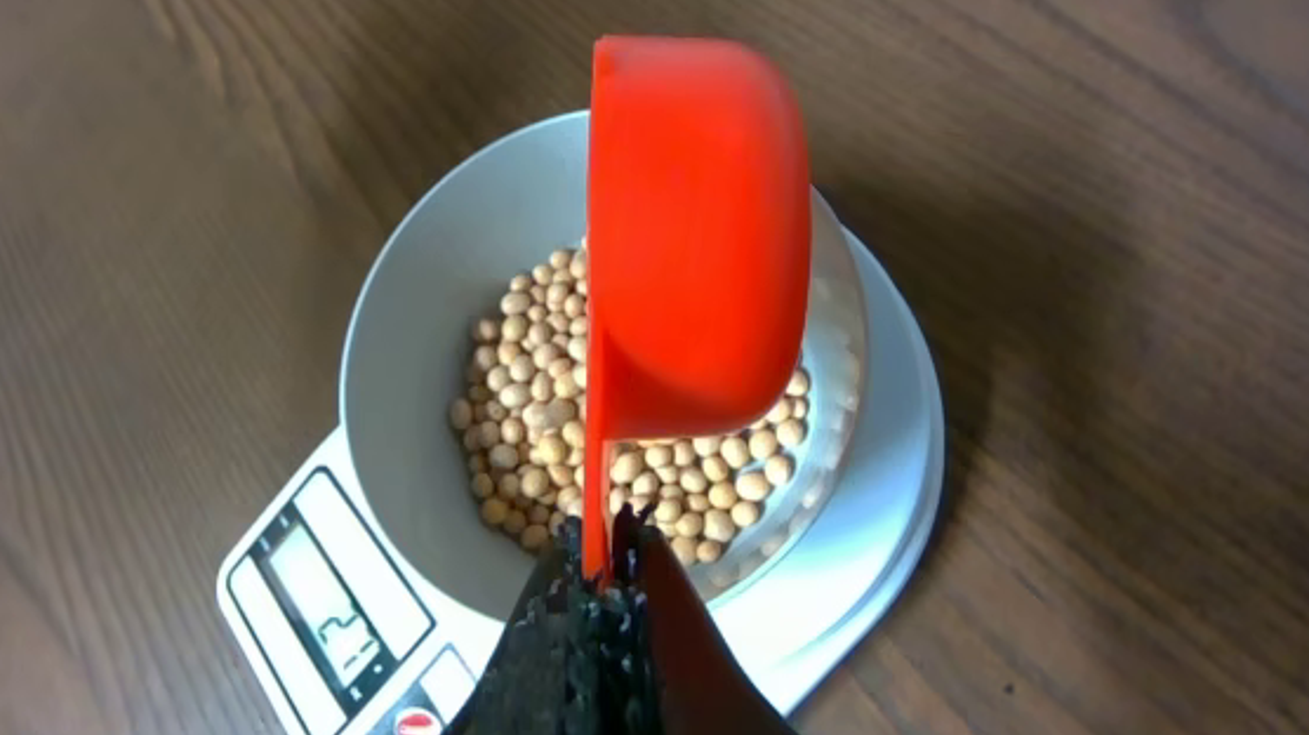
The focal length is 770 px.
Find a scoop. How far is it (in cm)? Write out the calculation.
Location: (698, 175)
Endpoints: (590, 307), (804, 310)
Size in the image = √((804 − 590)² + (310 − 307)²) = 214 px
True size ≈ 2.8 cm
Depth = focal length × true size ÷ size in the image = 770 × 2.8 ÷ 214 = 10.1 cm
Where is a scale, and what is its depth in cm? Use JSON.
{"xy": [368, 651], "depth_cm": 22.8}
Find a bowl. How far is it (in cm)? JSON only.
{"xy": [500, 215], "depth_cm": 20.5}
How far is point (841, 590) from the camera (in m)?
0.177
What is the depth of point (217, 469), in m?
0.293
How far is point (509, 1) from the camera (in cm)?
32.9
